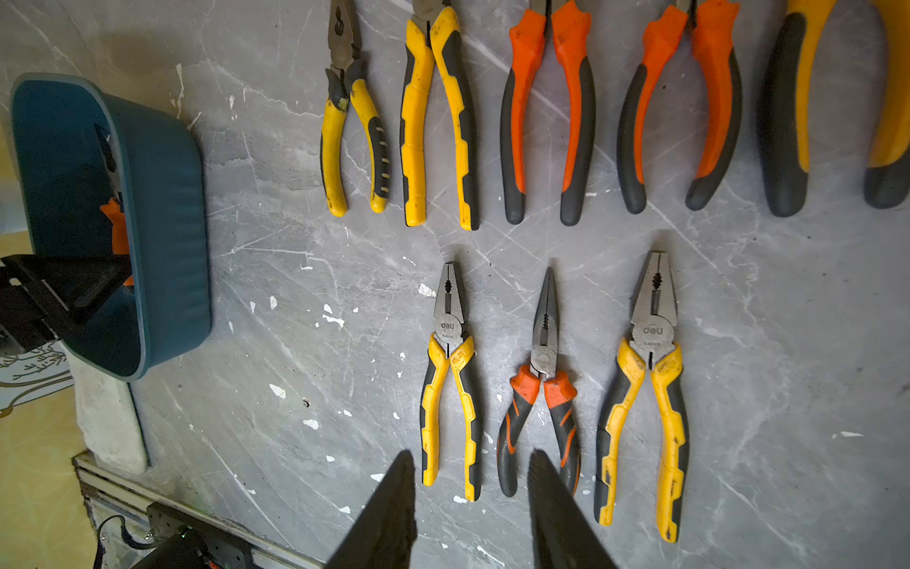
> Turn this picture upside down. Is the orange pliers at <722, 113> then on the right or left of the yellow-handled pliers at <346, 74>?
Left.
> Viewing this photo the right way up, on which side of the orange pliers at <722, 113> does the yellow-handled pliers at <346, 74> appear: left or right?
Left.
